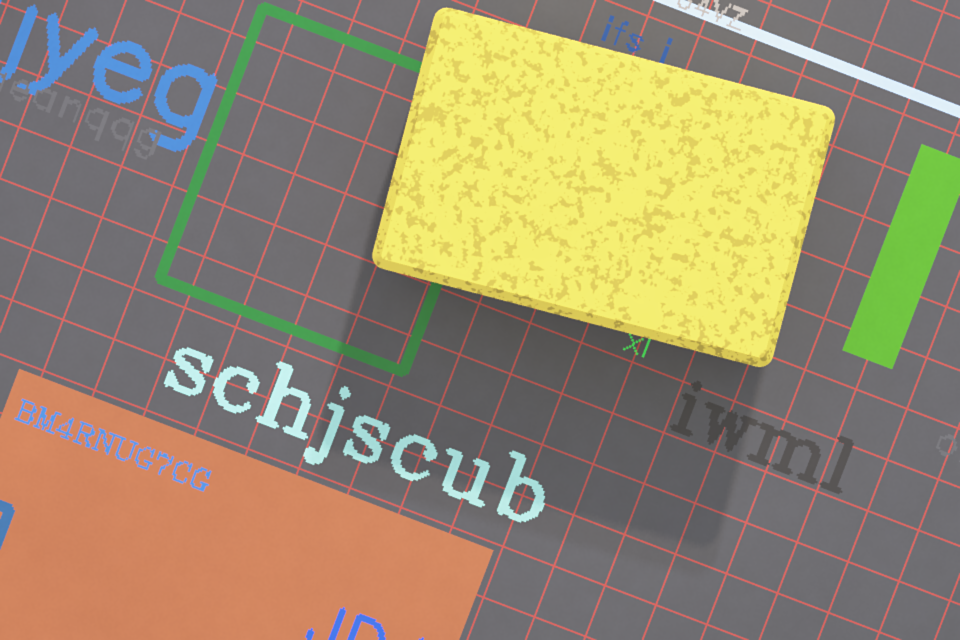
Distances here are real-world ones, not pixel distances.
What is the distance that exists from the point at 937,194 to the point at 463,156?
11.0 cm

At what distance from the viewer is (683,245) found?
515 millimetres

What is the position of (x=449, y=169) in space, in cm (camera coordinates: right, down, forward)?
(-0.6, -3.1, 51.4)

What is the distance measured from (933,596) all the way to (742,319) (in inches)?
3.31

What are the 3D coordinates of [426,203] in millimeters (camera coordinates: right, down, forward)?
(-11, -24, 515)

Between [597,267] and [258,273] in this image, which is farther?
[258,273]

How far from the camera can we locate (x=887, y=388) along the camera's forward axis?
54.9 centimetres

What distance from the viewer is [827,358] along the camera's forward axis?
54.9 cm

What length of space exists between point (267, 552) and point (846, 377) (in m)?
0.13

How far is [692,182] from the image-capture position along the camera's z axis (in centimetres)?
51.4

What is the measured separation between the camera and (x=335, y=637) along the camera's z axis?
550mm

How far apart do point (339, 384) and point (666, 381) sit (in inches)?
2.85

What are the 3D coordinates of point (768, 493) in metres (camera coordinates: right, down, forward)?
(0.064, 0.038, 0.549)

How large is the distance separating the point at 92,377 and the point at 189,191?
0.152 feet

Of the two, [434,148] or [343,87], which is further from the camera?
[343,87]

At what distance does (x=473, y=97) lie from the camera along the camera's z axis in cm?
51.4

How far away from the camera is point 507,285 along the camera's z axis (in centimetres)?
51.5

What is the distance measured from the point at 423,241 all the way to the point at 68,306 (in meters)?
0.09

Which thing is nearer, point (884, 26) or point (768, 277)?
point (768, 277)

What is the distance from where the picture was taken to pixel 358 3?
0.55 m

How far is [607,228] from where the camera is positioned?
1.688 ft
